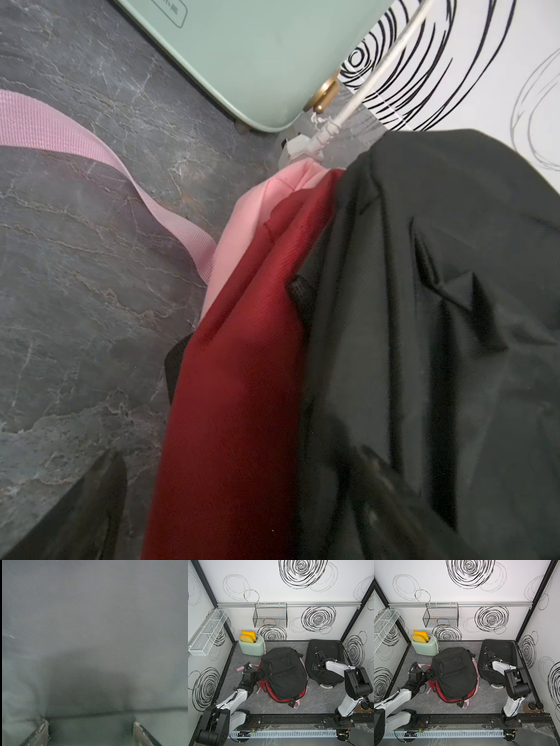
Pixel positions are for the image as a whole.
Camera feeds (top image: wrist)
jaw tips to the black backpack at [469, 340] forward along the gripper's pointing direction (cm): 4.9
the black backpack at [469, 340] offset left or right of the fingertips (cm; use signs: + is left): -10.2
